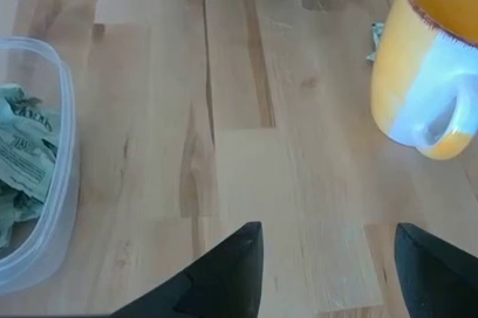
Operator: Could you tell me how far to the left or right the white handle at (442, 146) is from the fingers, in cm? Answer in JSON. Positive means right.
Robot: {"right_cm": 6.9}
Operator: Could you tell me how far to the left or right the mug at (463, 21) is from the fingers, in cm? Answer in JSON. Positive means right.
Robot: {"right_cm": 10.1}
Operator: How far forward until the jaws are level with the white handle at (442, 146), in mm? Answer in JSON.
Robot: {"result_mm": 102}
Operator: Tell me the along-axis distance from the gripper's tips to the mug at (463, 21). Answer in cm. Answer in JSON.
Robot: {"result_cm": 17.6}
